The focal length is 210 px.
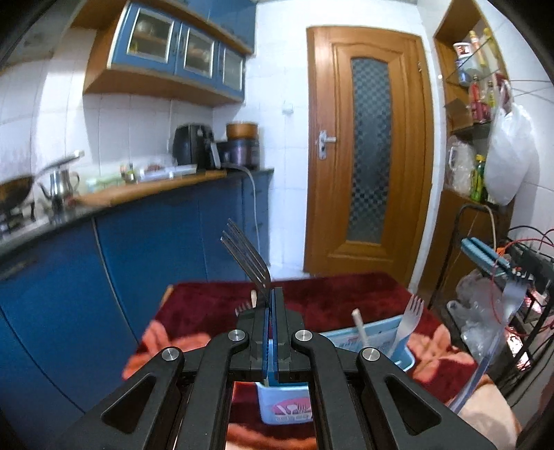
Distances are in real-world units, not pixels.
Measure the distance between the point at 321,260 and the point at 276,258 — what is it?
39.3 cm

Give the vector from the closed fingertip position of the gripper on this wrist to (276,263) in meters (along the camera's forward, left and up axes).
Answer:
(1.628, -0.031, -0.187)

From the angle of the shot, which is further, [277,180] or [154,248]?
[277,180]

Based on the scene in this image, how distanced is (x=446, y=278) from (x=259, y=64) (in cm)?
176.3

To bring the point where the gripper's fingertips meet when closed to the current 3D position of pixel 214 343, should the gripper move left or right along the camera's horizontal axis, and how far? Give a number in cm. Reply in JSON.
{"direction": "left", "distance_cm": 2.1}

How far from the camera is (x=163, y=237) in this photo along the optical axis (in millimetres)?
695

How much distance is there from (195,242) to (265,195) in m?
0.765

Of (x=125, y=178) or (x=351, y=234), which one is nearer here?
(x=125, y=178)

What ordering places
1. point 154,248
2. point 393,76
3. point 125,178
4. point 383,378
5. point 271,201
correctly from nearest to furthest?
point 383,378 < point 154,248 < point 125,178 < point 393,76 < point 271,201

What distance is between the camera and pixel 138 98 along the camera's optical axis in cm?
84.6

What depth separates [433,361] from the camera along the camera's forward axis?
0.239 metres

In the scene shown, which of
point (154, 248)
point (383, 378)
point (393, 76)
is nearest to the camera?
point (383, 378)

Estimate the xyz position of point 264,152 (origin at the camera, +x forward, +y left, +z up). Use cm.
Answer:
(147.1, 5.6, 61.2)

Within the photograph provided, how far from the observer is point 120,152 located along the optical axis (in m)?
0.856

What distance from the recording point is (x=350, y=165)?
1228 millimetres

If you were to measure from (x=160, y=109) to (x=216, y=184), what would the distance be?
70.7cm

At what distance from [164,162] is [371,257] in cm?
152.4

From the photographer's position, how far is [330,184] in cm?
130.6

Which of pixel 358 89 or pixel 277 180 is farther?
pixel 277 180

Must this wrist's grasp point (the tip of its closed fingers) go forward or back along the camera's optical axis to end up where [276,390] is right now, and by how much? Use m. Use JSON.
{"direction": "forward", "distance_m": 0.019}

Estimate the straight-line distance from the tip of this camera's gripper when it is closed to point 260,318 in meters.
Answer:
0.040

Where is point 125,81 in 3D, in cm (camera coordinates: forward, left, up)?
(60.8, 67.4, 71.5)

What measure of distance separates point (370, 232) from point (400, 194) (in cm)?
34.0

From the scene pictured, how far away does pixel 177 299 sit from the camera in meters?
0.407

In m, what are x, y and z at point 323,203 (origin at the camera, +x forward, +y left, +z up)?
(1.360, -0.331, 0.220)

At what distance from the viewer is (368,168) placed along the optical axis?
1.212 meters

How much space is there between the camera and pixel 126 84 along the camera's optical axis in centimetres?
64.3
